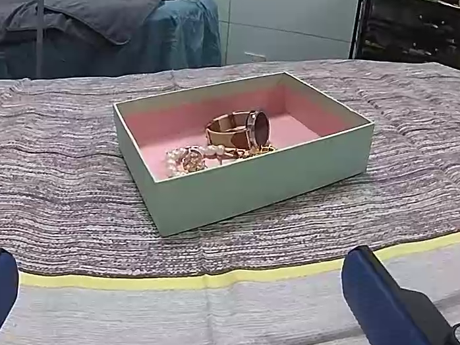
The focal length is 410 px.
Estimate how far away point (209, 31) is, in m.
1.261
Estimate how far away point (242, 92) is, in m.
0.436
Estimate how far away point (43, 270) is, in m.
0.254
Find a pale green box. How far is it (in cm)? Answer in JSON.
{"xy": [184, 202], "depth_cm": 28.4}
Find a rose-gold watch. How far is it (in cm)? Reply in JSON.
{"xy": [246, 131], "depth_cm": 37.5}
